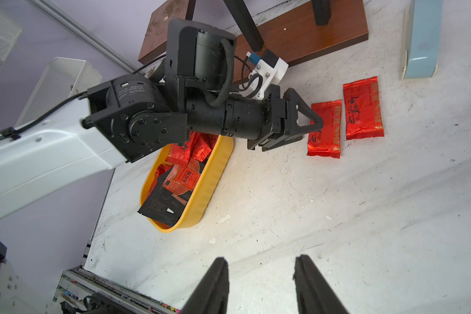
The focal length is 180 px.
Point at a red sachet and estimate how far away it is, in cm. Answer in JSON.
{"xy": [364, 126], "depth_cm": 30.1}
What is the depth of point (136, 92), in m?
0.19
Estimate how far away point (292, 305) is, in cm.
28.1
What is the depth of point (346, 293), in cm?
25.7
